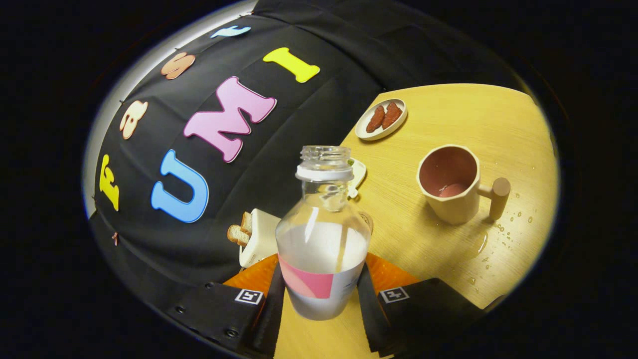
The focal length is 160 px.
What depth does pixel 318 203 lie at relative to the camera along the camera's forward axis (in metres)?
0.083

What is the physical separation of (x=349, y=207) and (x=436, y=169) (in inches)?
7.15

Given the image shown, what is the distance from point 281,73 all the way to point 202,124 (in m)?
0.441

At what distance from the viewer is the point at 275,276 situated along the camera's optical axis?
89 mm

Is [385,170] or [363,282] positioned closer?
[363,282]

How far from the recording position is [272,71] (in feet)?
1.774

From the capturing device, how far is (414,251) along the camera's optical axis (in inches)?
8.26

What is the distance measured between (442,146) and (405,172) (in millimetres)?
168

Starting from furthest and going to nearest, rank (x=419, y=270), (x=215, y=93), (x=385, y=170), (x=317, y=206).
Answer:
(x=215, y=93)
(x=385, y=170)
(x=419, y=270)
(x=317, y=206)

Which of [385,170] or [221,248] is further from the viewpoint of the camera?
[221,248]

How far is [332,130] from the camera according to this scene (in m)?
0.717

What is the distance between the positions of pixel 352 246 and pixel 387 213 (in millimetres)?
251

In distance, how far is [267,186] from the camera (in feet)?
2.158

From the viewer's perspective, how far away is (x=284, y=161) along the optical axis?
0.663 meters

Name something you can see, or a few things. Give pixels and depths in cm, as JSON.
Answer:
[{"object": "small plate", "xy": [381, 119], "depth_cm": 48.5}, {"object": "cup", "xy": [451, 183], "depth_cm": 20.7}, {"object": "bottle", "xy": [323, 239], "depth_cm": 7.8}, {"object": "wooden table", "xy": [448, 249], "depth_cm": 16.6}]

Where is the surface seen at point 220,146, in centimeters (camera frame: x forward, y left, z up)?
(54.5, 41.3, 18.3)

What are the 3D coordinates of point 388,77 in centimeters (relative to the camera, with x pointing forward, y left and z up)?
(71.0, -39.0, 75.3)

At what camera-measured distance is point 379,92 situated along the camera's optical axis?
0.779m
